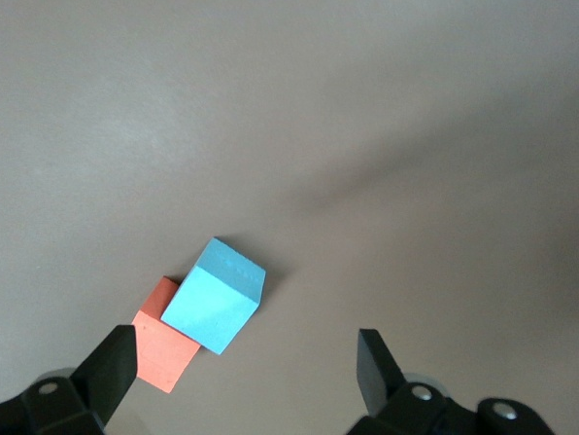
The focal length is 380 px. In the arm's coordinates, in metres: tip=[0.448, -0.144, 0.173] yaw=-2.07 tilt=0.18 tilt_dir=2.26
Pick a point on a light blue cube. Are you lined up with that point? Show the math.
Light blue cube: at (215, 295)
Where the gripper would land: (273, 222)
Gap right in the image ≈ -0.044 m
Gap up in the image ≈ -0.042 m
Image right, in the arm's axes = (cos(yaw), sin(yaw)) = (cos(-2.07), sin(-2.07)) = (-0.479, -0.878)
Image up, in the arm's axes = (-sin(yaw), cos(yaw)) = (0.878, -0.479)
Move = gap right * image right + gap up * image up = -0.044 * (-0.479, -0.878) + (-0.042) * (0.878, -0.479) = (-0.016, 0.059) m
Target = tip + move = (0.448, -0.144) + (-0.016, 0.059) = (0.432, -0.085) m
Length of the move = sqrt((-0.016)^2 + 0.059^2) = 0.061 m
Lined up (within 0.02 m)? 0.061 >= 0.02, so no
